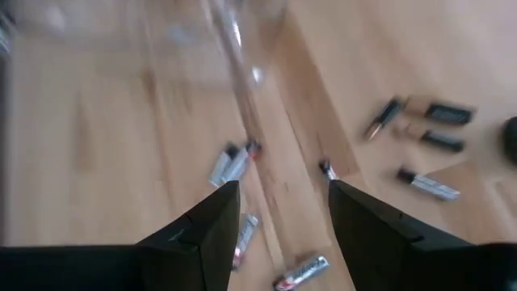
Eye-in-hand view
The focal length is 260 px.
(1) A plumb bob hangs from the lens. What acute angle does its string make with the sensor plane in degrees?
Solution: 69
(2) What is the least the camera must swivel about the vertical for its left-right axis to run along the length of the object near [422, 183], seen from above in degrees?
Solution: 28
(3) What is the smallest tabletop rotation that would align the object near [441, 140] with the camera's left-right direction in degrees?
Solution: 25
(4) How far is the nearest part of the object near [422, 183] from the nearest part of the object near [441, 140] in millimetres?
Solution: 27
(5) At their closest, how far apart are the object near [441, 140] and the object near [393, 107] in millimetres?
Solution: 13
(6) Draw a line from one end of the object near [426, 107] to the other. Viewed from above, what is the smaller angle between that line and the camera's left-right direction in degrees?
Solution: 32
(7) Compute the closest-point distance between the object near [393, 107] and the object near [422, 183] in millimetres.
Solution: 45
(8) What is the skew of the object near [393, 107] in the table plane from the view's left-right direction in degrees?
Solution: 46
